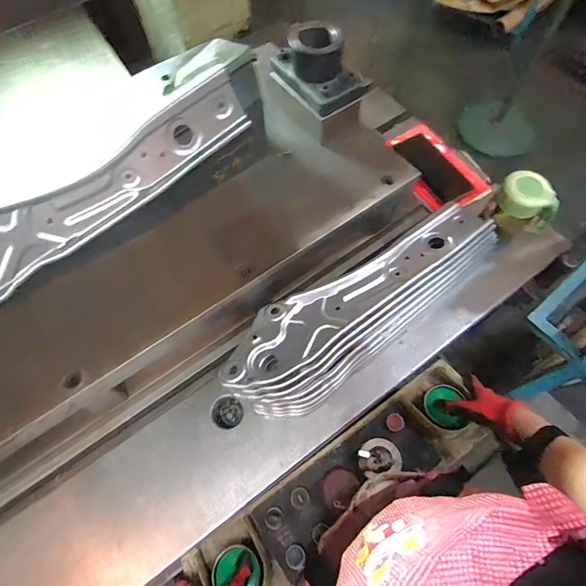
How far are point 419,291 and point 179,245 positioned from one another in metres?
0.352

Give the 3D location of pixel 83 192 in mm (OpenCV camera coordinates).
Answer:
(-244, -117, 446)

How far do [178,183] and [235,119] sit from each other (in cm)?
10.8

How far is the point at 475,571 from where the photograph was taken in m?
0.237

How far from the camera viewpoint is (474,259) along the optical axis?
59.7 cm

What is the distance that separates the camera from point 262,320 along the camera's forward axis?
51.9cm

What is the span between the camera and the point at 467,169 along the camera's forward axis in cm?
73.9

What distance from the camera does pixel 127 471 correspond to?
0.524m

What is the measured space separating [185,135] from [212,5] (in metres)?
0.533

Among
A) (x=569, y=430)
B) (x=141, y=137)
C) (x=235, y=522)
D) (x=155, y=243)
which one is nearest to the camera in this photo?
(x=141, y=137)

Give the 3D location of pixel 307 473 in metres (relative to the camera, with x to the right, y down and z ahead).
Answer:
(0.023, 0.299, 0.632)

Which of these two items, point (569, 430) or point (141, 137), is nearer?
point (141, 137)

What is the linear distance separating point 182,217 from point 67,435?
331mm

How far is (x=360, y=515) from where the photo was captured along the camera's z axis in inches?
19.70

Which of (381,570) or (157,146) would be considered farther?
(157,146)

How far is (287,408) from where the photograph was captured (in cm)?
50.9

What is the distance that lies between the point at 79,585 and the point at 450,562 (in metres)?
0.455

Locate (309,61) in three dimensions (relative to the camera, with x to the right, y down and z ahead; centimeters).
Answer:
(2.3, -32.0, 52.9)

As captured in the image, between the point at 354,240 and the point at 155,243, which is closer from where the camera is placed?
the point at 155,243

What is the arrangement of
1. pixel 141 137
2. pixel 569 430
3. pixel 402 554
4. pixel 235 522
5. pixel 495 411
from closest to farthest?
pixel 402 554, pixel 141 137, pixel 495 411, pixel 235 522, pixel 569 430

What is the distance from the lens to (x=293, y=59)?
54.7cm

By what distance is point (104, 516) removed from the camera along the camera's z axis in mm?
498

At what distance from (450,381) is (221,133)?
557mm
